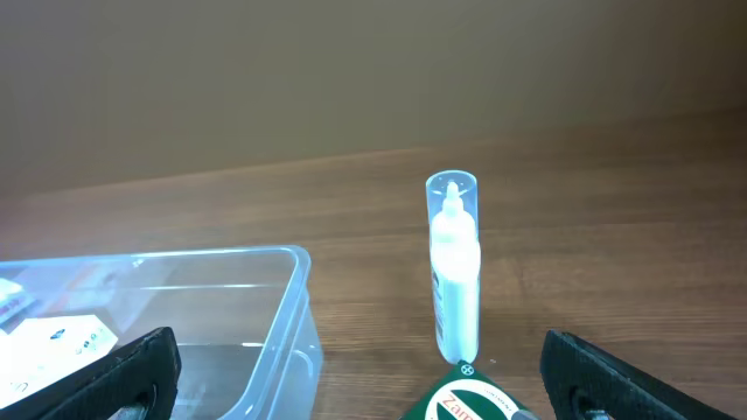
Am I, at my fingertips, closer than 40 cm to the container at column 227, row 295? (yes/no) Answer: Yes.
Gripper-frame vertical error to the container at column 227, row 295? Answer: Down: 4.5 in.
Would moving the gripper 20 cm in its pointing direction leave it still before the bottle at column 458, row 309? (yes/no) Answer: No.
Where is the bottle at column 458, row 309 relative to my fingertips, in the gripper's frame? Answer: Right: 2.1 in / down: 3.2 in / forward: 4.5 in.
